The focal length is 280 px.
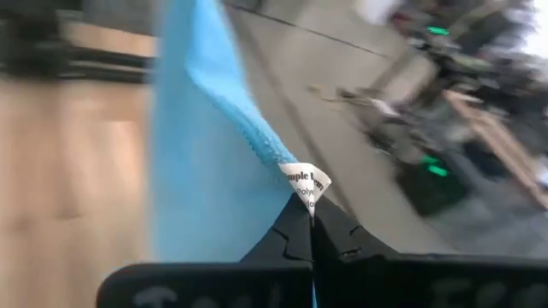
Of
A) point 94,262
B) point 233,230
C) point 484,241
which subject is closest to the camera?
point 233,230

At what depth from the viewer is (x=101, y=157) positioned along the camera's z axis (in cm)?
48.0

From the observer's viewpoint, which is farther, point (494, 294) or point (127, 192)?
point (127, 192)

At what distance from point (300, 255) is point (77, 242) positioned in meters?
0.449

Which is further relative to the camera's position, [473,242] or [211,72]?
[473,242]

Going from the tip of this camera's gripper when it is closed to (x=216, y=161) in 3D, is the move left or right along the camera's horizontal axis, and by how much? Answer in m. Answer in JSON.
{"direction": "left", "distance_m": 0.043}

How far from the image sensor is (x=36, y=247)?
0.362 metres

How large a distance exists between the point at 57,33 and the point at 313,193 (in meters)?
0.597

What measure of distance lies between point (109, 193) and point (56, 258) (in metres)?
0.116

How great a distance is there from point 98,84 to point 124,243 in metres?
0.342

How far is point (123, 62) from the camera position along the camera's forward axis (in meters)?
0.614

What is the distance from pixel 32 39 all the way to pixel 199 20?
18.79 inches

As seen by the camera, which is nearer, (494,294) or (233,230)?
(494,294)

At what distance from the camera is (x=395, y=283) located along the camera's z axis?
0.133 feet

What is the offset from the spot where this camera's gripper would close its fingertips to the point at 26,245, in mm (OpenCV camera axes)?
(-335, 99, 249)

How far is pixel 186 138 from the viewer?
0.155m

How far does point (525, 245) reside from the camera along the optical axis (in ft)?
8.064

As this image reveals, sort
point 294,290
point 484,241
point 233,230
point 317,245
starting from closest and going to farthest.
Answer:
point 294,290, point 317,245, point 233,230, point 484,241

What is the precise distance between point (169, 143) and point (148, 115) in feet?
1.586

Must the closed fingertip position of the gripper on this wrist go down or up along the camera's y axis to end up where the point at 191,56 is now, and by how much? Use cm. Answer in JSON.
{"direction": "up", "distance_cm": 7.5}

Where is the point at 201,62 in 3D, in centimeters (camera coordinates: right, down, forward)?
(-4.4, -5.4, 16.1)

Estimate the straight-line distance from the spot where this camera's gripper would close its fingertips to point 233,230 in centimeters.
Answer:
5.3

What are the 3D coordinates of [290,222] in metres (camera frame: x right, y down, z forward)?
(0.004, 0.019, 0.077)

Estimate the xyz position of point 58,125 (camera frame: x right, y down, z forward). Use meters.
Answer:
(-0.373, -0.051, 0.471)

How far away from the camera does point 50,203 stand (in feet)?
1.308

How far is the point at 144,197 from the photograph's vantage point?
1.578ft

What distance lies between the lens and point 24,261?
1.142ft
